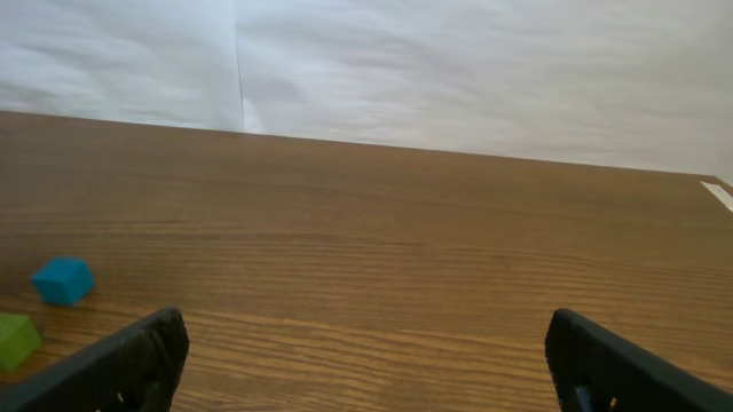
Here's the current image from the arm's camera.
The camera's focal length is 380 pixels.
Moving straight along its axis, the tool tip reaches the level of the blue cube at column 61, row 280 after 15.5 cm.
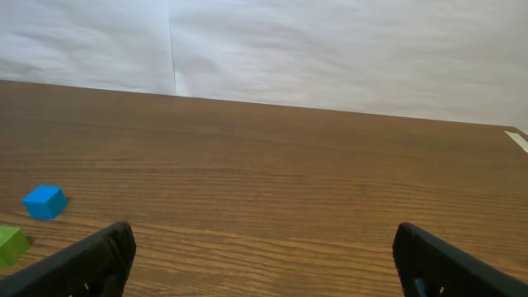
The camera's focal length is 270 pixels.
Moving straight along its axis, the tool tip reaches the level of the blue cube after 15.6 cm.
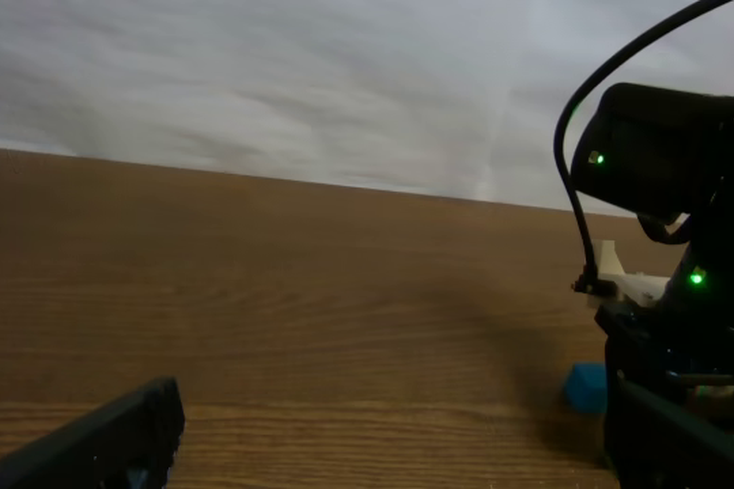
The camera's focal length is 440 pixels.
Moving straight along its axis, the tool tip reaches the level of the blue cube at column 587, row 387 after 18.7 cm.
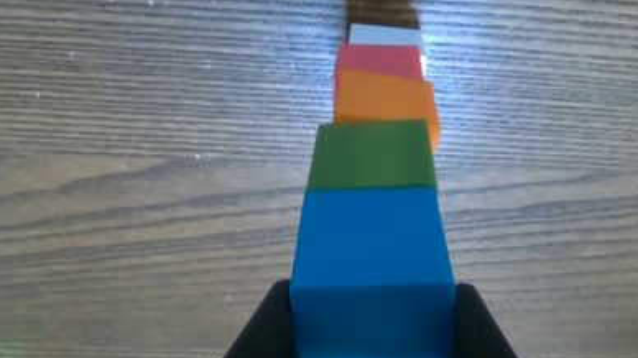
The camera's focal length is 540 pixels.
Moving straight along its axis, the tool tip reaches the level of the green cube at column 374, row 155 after 2.3 cm.
